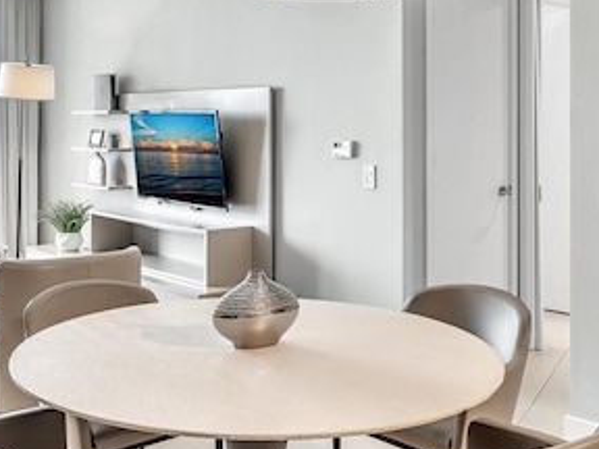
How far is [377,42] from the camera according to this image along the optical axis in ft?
14.3

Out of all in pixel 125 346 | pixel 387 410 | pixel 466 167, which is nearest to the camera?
pixel 387 410

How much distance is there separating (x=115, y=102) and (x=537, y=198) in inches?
129

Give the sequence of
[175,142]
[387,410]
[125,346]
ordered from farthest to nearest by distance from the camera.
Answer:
1. [175,142]
2. [125,346]
3. [387,410]

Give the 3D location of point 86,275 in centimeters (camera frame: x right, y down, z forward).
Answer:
(-84, 20, 330)

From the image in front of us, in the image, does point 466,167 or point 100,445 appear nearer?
point 100,445

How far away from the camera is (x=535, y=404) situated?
4.06m

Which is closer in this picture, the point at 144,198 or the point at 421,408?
the point at 421,408

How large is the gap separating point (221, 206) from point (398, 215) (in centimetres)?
139

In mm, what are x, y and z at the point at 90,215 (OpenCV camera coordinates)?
(-1556, -75, 6155)

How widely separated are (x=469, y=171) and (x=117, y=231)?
2818mm

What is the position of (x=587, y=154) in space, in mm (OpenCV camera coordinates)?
(1161, -287, 3395)

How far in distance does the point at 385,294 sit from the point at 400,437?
1944 millimetres

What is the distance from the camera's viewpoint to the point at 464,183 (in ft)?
15.1

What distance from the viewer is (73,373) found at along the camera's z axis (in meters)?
1.96

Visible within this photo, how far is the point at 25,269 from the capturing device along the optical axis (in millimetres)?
3149

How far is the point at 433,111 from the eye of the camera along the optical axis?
4439mm

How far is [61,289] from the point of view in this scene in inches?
109

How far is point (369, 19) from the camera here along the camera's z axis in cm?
440

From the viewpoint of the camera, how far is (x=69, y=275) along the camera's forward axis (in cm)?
324

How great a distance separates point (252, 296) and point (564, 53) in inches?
162

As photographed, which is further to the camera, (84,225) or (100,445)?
(84,225)

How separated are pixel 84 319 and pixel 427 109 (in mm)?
2511
